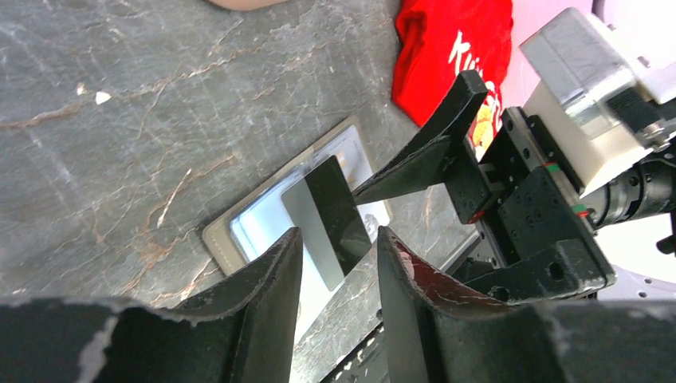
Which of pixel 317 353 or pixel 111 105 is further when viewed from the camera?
pixel 317 353

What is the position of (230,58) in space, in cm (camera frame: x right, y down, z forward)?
(-6.5, -7.7, 19.9)

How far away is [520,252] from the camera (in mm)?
195

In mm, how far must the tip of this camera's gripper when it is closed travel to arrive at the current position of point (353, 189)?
124

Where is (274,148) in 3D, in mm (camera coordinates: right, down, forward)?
(-44, -29, 223)

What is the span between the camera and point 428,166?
0.788ft

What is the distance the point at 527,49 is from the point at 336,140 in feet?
0.474

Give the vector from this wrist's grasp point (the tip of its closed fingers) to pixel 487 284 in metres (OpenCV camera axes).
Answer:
(0.079, 0.030, 0.034)

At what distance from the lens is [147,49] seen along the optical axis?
0.163 meters

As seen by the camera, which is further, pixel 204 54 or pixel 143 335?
pixel 204 54

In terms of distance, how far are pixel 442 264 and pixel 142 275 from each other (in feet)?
1.133

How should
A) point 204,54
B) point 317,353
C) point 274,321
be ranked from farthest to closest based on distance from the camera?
point 317,353 > point 204,54 > point 274,321

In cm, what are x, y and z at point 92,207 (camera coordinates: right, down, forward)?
(-10.7, 0.6, 14.5)

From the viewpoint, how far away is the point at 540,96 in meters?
0.180

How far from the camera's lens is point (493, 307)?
0.066m

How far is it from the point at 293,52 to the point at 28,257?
18.3 centimetres

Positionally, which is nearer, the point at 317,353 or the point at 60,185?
the point at 60,185

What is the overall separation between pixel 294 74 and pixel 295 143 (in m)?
0.047

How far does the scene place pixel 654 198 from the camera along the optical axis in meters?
0.199

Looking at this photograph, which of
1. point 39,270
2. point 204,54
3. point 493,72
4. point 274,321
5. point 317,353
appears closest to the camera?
point 274,321

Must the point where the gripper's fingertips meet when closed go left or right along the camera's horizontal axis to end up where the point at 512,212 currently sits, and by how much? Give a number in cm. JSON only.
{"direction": "right", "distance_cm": 9.8}

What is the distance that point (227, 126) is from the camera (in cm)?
19.7

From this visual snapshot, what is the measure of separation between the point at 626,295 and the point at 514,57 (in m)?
0.463

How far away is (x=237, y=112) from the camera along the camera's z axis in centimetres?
20.1

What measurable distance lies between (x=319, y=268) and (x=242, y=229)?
6.7 cm

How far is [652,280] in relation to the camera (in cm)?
35.0

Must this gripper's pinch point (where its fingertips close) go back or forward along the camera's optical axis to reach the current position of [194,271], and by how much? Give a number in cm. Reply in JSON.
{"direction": "forward", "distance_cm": 3.0}
